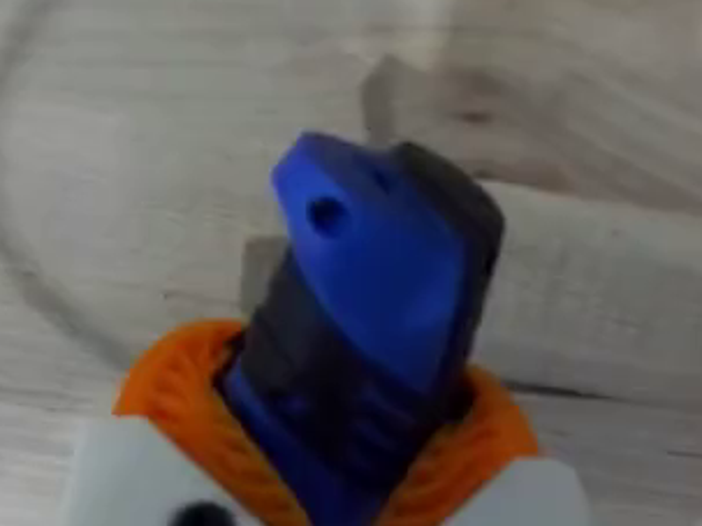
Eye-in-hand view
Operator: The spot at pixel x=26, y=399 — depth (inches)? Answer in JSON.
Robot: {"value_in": 9.8}
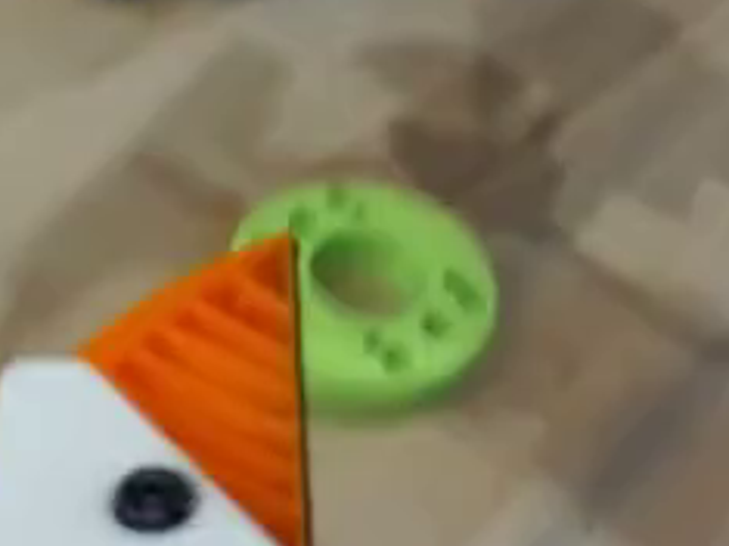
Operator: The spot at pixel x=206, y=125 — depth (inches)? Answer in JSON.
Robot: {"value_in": 16.6}
